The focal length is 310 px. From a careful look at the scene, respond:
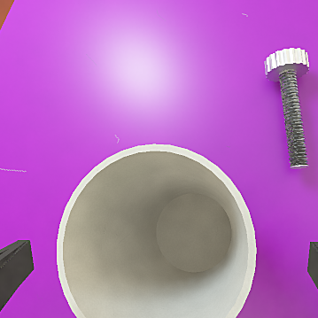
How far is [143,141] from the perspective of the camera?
239 millimetres

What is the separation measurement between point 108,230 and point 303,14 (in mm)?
205

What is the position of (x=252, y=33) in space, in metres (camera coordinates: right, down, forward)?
(0.072, -0.096, 0.227)

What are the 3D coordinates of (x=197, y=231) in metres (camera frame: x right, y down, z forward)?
(0.027, 0.051, 0.211)

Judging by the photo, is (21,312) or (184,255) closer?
(184,255)

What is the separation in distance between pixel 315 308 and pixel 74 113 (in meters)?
0.228

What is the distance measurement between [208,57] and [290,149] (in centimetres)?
9.7

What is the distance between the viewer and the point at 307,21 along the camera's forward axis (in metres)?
0.217

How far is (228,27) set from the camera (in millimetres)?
234

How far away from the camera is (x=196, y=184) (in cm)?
18.5

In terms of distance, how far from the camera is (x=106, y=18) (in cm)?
26.9

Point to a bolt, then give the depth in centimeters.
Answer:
(287, 73), 19.5 centimeters

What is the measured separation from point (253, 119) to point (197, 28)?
0.289ft

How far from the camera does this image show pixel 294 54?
7.38 inches

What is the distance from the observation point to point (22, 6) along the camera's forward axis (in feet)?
0.980

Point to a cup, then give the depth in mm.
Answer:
(156, 238), 219 mm

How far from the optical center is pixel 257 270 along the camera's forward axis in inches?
7.83
